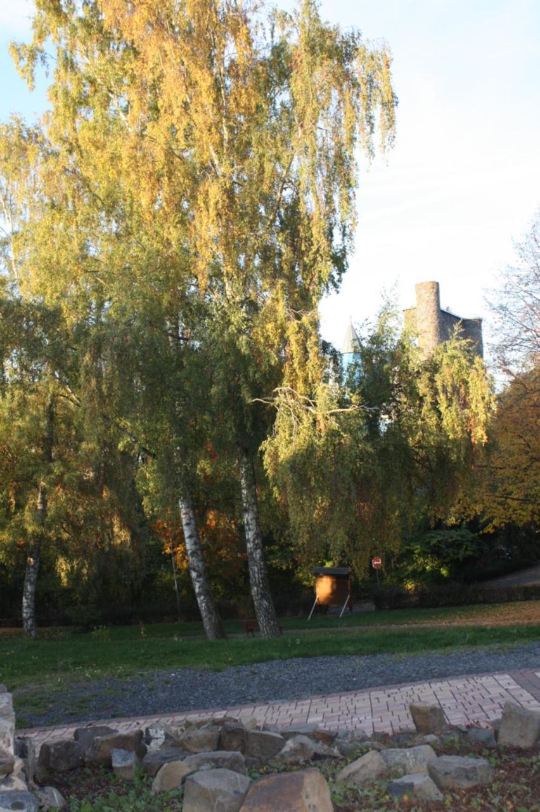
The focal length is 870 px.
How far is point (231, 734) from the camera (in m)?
7.14
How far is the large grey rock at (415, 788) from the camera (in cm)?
569.5
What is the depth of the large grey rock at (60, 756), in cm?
699.2
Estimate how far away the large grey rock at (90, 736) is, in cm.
727.3
